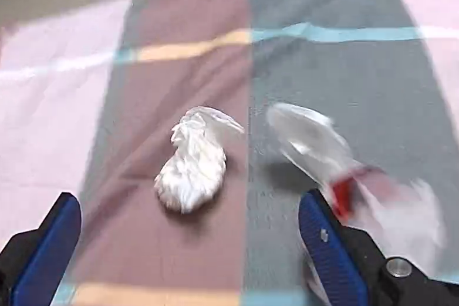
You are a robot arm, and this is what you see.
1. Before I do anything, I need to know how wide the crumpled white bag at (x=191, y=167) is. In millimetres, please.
32 mm
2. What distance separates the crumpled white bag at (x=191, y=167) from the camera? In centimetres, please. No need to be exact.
20 cm
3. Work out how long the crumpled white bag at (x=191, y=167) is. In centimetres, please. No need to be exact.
7 cm
